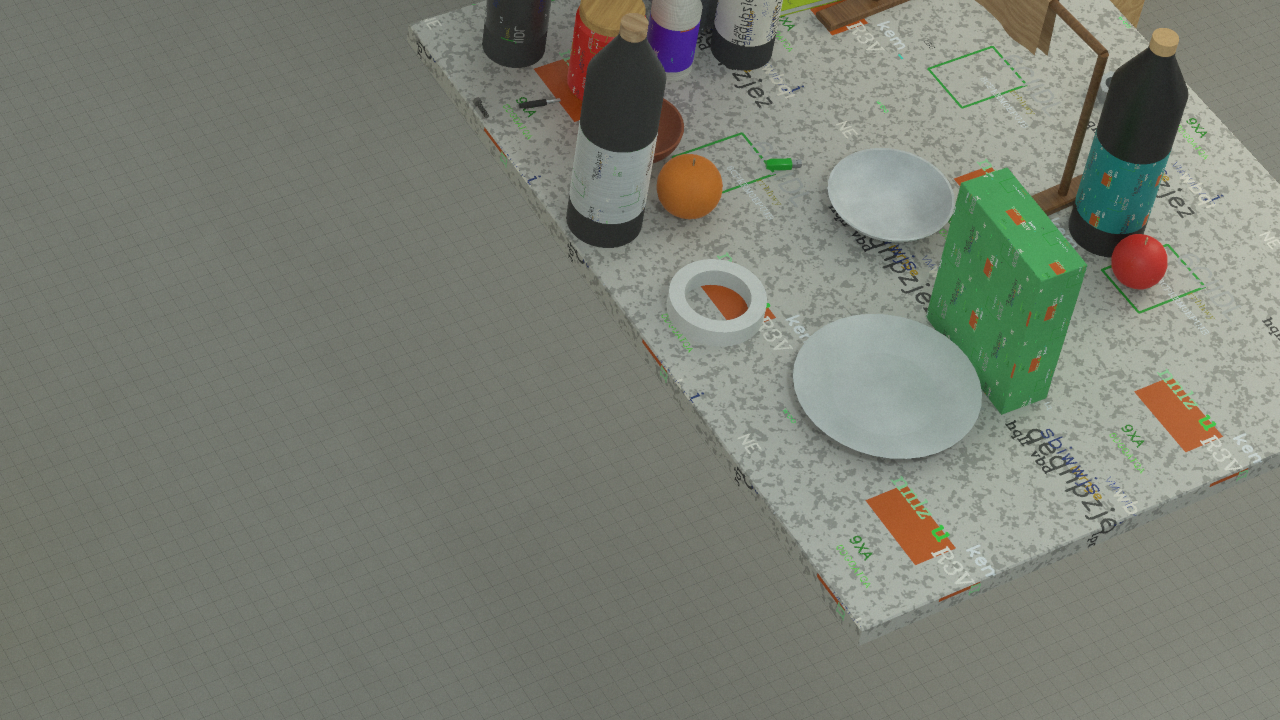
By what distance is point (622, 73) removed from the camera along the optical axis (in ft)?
12.212

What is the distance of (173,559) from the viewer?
4587mm

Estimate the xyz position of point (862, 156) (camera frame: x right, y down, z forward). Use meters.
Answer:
(0.261, -0.238, 4.014)

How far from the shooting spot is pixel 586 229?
153.25 inches

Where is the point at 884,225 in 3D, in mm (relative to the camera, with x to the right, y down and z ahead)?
(284, -156, 3976)

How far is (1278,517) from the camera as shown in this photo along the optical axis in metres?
4.859

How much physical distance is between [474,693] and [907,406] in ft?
3.127

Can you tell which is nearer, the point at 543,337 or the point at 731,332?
the point at 731,332

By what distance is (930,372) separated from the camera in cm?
383.0

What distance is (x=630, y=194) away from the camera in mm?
3848

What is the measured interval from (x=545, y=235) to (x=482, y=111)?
3.424 ft

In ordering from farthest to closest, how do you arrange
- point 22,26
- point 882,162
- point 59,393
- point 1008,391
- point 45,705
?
1. point 22,26
2. point 59,393
3. point 45,705
4. point 882,162
5. point 1008,391

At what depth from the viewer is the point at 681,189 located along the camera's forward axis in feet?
12.800

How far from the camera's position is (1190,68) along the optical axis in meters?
5.462

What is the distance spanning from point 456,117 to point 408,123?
75 millimetres

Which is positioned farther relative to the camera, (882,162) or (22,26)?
(22,26)

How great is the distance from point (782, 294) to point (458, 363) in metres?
1.072
